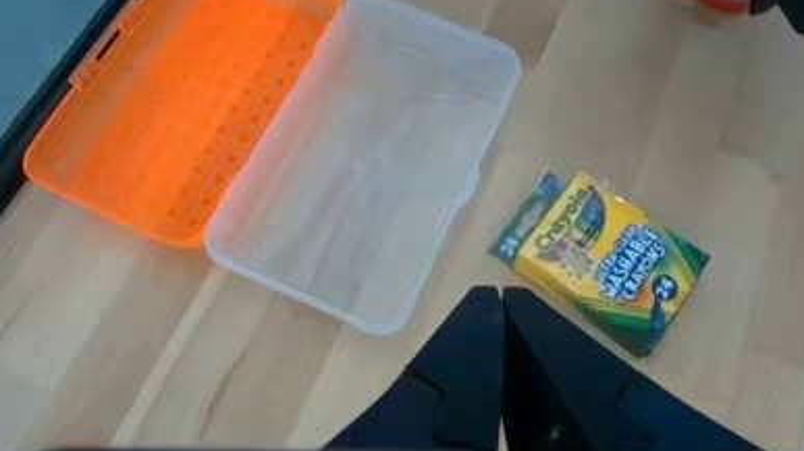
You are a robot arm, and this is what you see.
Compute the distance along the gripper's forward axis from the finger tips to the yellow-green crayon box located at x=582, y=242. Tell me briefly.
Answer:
Close to 11.2 inches.
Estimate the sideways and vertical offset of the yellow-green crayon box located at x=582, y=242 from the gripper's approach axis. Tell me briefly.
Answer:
Move 3.1 inches right and 4.2 inches down.
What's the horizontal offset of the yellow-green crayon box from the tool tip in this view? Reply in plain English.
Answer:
3.1 inches right to line up with the yellow-green crayon box.
